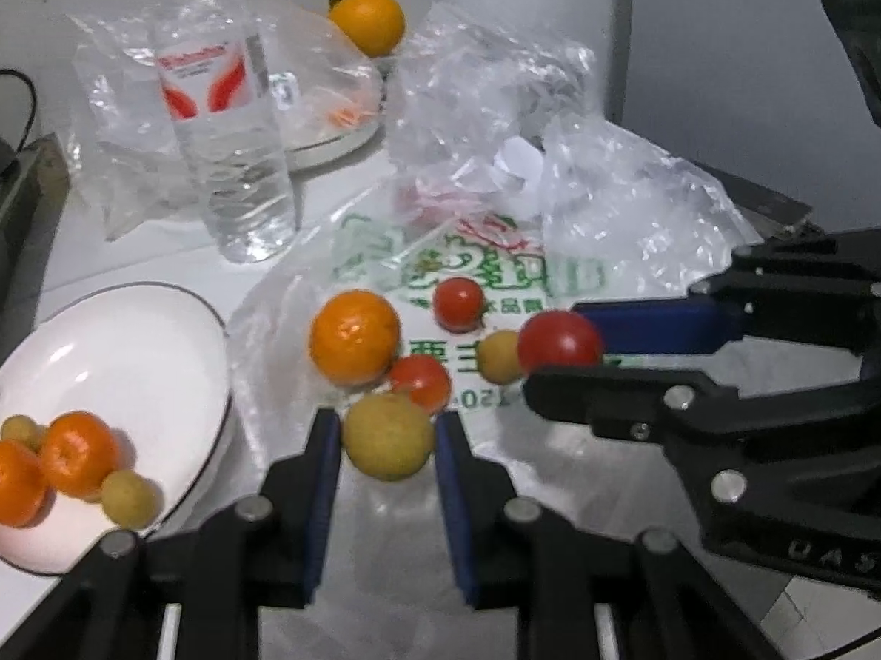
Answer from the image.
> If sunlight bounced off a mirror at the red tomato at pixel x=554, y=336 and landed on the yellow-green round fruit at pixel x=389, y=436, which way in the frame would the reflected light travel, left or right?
Left.
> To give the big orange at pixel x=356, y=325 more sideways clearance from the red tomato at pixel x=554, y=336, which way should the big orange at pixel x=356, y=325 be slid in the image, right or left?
Left.
